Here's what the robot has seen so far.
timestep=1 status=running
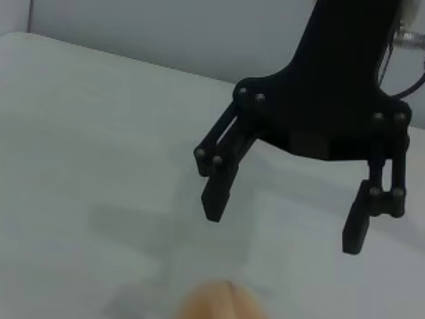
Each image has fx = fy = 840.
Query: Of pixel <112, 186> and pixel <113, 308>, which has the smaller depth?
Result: pixel <113, 308>
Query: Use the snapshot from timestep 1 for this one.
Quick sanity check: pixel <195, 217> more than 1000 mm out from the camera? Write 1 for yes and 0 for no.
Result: 0
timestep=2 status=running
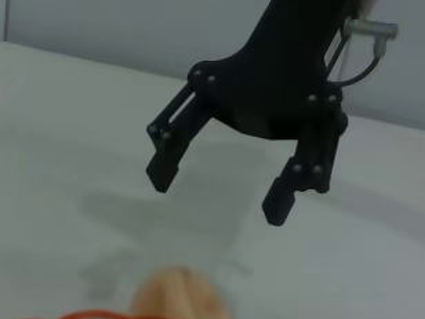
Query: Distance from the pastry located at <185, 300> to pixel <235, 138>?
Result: approx. 380 mm
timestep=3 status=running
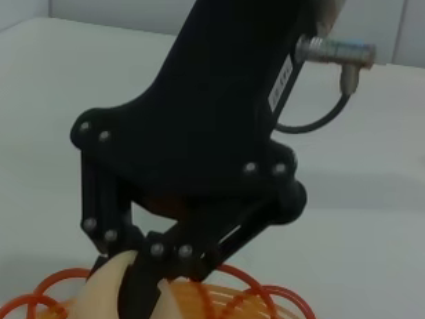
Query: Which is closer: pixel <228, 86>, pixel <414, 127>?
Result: pixel <228, 86>
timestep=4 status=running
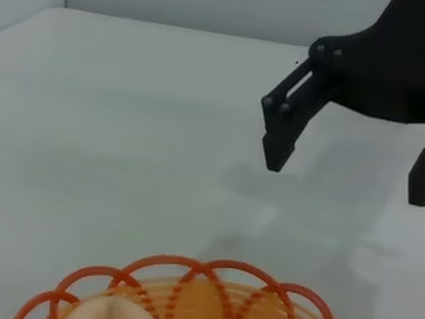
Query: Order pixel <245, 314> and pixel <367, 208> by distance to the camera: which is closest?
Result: pixel <245, 314>
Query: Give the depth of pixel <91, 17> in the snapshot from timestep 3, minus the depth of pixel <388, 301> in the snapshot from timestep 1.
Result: 389 mm
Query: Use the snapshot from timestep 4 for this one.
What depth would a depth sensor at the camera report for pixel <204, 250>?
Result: approx. 492 mm
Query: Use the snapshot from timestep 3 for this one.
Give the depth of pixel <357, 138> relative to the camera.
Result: approx. 696 mm
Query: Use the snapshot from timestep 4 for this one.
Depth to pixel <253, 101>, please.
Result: approx. 748 mm
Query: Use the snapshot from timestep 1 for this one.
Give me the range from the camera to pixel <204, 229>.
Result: approx. 614 mm
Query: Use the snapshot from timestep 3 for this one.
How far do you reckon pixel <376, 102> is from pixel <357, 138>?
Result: approx. 102 mm
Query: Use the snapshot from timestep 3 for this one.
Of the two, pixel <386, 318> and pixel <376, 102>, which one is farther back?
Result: pixel <376, 102>
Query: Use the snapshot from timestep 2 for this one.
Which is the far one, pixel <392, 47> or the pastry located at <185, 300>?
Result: pixel <392, 47>
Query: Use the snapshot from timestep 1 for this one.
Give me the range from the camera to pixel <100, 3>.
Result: approx. 959 mm
